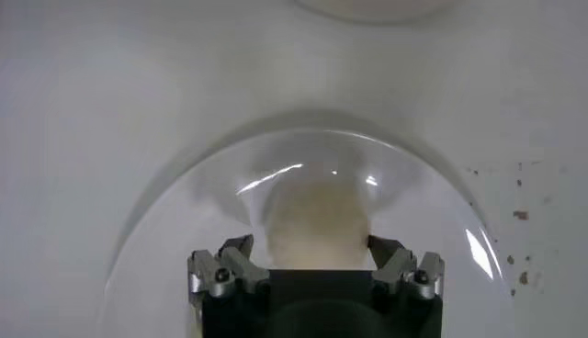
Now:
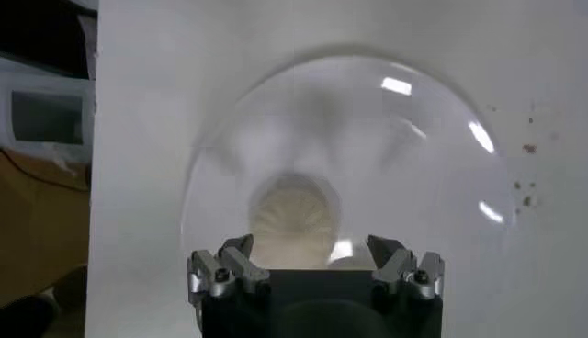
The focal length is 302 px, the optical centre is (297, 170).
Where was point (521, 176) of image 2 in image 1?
[514, 251]
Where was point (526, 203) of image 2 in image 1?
[524, 279]
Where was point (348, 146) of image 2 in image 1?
[306, 231]
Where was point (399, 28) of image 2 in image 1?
[359, 86]
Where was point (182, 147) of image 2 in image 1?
[101, 246]
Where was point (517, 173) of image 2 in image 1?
[509, 247]
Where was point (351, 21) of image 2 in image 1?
[302, 82]
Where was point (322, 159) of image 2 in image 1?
[274, 250]
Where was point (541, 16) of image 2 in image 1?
[517, 66]
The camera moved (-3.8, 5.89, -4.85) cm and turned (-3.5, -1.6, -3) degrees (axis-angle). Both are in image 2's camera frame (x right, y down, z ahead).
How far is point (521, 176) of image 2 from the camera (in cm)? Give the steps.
Same point in image 1: (514, 251)
Lens distortion: small
Corrected for the turn = (514, 251) rotated by (3.5, 1.6, 3) degrees = (519, 244)
Parallax in y = 244 − 176 = 68 px
Pixels from centre = 244 − 170 = 74 px
Depth = (focal length × move down − pixels from centre × move ahead) ÷ parallax = (302 × 5.89 − 74 × (-4.85)) ÷ 68 = (1778.78 − (-358.9)) ÷ 68 = 2137.68 ÷ 68 = 31.4 cm
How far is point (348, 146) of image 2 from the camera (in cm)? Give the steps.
Same point in image 1: (306, 231)
Lens distortion: small
Corrected for the turn = (306, 231) rotated by (3.5, 1.6, 3) degrees = (312, 213)
Parallax in y = 213 − 146 = 67 px
Pixels from centre = 213 − 170 = 43 px
Depth = (focal length × move down − pixels from centre × move ahead) ÷ parallax = (302 × 5.89 − 43 × (-4.85)) ÷ 67 = (1778.78 − (-208.55)) ÷ 67 = 1987.33 ÷ 67 = 29.7 cm
